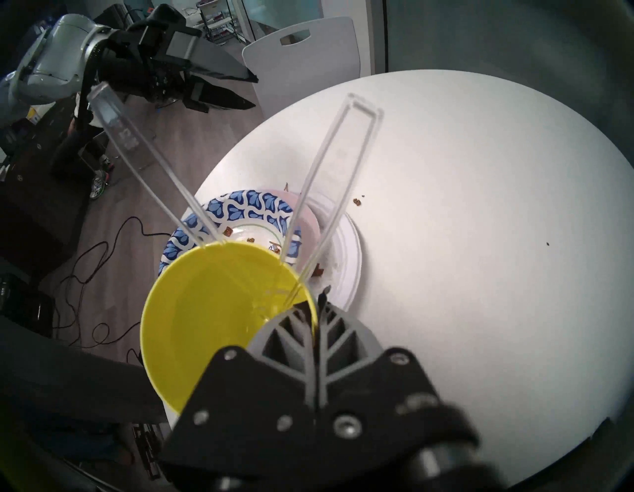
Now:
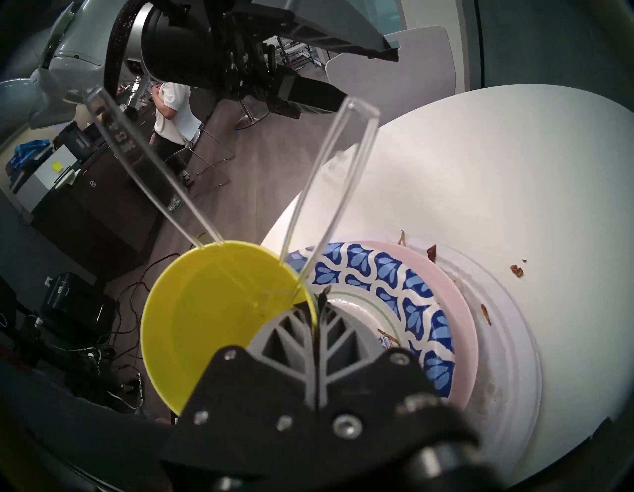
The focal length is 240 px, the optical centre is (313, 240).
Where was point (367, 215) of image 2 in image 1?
[267, 176]
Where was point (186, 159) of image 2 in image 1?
[105, 143]
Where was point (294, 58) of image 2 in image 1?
[218, 32]
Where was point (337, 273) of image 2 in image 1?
[242, 212]
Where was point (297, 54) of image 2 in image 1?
[221, 29]
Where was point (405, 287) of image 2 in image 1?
[277, 211]
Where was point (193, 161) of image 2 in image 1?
[112, 143]
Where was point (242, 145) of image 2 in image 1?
[163, 123]
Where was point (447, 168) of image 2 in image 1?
[323, 141]
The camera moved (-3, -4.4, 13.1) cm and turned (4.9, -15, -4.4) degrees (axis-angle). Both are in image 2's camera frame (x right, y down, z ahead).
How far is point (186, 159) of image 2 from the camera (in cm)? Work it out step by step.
Match in image 1: (105, 143)
Lens distortion: too large to triangulate
Estimated depth ≈ 291.6 cm
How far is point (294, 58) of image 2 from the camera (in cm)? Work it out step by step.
Match in image 1: (218, 32)
Lens distortion: too large to triangulate
Estimated depth ≈ 433.2 cm
